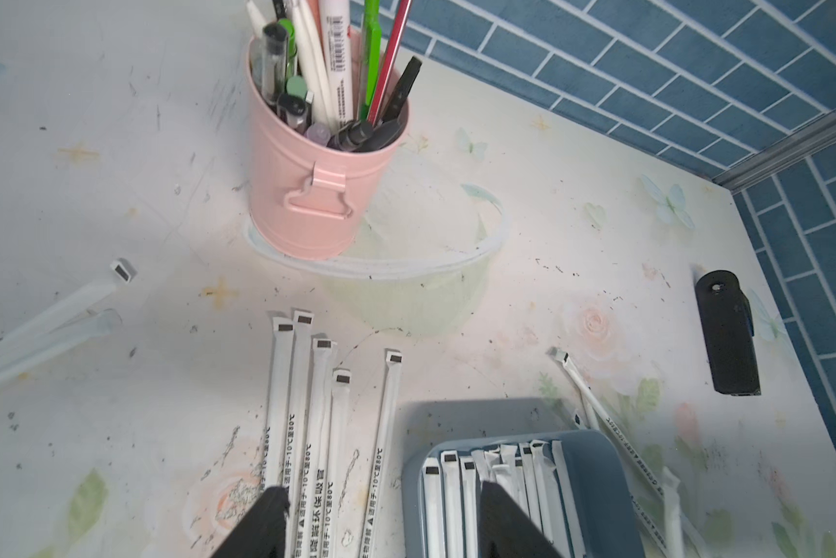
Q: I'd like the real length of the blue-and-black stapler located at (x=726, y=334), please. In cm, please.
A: Approximately 16.0 cm
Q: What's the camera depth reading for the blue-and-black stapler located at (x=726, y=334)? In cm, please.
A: Approximately 42.6 cm
